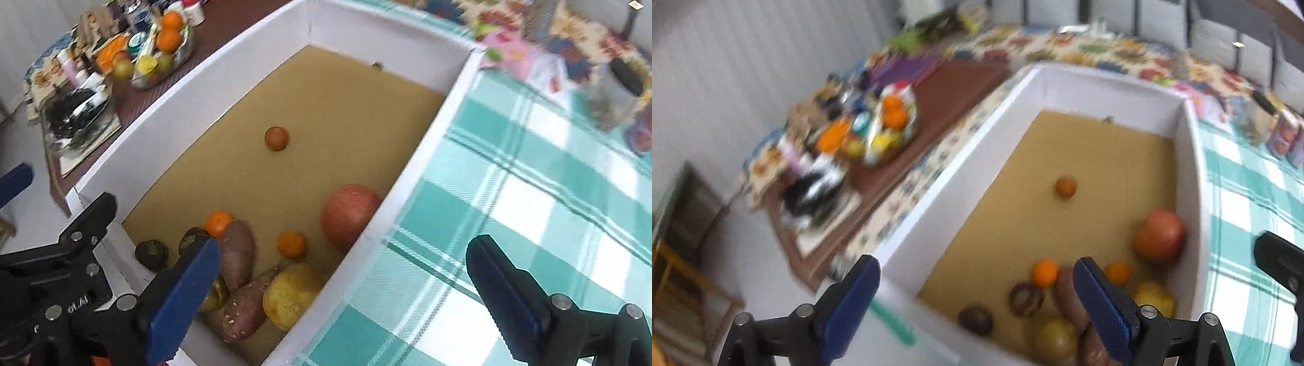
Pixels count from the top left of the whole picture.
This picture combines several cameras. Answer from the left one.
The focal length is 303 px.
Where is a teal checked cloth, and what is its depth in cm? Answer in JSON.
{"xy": [533, 207], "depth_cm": 32.9}
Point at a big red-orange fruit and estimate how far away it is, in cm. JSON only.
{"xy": [349, 214], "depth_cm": 27.6}
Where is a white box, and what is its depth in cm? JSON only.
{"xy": [407, 185], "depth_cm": 24.9}
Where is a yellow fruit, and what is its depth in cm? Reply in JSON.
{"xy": [293, 296], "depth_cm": 22.9}
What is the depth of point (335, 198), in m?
0.290
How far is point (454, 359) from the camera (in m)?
0.238
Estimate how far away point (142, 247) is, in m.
0.287
